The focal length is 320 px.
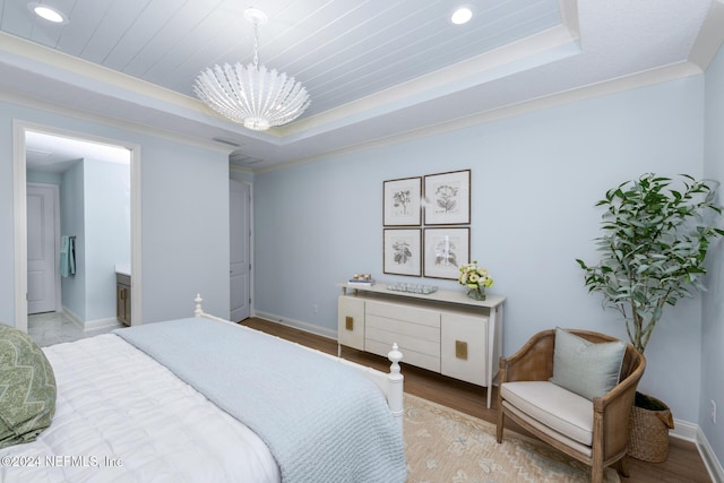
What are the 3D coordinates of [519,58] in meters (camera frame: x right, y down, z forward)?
(1.09, -1.27, 2.22)

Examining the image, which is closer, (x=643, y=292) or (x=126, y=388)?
(x=126, y=388)

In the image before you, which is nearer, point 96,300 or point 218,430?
point 218,430

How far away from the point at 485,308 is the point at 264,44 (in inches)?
107

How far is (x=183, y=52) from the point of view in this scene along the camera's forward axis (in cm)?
230

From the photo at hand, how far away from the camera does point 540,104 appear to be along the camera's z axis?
105 inches

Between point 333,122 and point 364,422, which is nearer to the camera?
point 364,422

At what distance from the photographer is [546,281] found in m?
2.69

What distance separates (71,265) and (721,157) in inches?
282

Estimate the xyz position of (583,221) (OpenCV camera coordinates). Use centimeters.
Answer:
(173, -16, 252)

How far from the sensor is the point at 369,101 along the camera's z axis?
3057mm

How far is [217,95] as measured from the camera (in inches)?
77.9

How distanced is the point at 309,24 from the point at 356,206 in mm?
2203

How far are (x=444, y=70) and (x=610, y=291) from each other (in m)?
2.01

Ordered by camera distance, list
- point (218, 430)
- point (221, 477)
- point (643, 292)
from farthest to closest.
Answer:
point (643, 292)
point (218, 430)
point (221, 477)

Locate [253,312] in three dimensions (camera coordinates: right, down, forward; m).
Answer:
(-1.80, 1.19, 5.36)

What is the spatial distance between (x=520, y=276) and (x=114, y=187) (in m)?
5.59

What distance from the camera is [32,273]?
5359mm

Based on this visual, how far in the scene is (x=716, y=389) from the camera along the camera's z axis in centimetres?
185

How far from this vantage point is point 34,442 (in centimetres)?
113

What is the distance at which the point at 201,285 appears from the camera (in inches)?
150

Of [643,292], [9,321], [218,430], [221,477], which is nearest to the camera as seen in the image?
[221,477]

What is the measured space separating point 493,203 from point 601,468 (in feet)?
6.61
